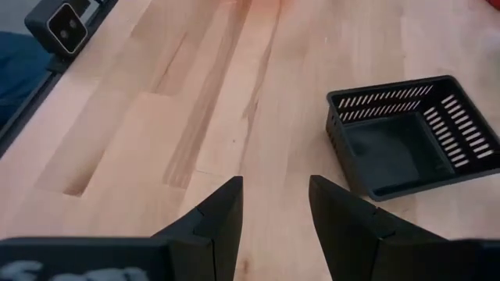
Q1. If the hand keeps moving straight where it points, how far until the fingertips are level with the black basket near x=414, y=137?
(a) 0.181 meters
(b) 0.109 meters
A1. (a) 0.181 meters

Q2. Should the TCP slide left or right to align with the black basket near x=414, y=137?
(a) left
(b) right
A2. (b) right

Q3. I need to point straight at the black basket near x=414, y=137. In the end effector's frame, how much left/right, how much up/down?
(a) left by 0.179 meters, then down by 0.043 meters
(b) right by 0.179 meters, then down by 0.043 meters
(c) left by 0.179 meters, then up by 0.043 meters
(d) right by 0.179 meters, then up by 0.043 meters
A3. (b) right by 0.179 meters, then down by 0.043 meters

